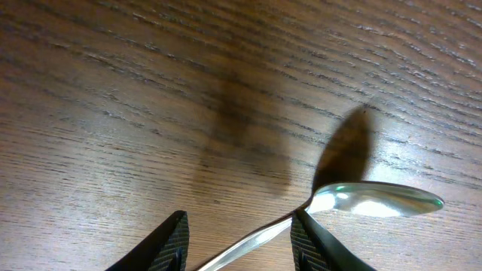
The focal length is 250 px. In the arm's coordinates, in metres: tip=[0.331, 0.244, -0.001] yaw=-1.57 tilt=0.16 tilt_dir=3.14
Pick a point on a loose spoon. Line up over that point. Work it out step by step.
Loose spoon: pixel (377, 199)
Spot straight below the gripper: (239, 203)
Gap right in the picture ≈ 0.058 m
Gap up in the picture ≈ 0.003 m
Picture right, in the arm's axes = (cos(yaw), sin(yaw)) = (cos(-1.57), sin(-1.57)) = (0.001, -1.000)
Picture up, in the arm's axes = (-sin(yaw), cos(yaw)) = (1.000, 0.001)
Move = gap right · picture right + gap up · picture up = 0.058 · (0.001, -1.000) + 0.003 · (1.000, 0.001) = (0.003, -0.058) m
Target = tip + move = (0.331, 0.244) + (0.003, -0.058) = (0.334, 0.186) m
Length of the move = √(0.003² + (-0.058)²) = 0.058 m
Lined up before moving (within 0.02 m)? 0.058 ≥ 0.02, so no
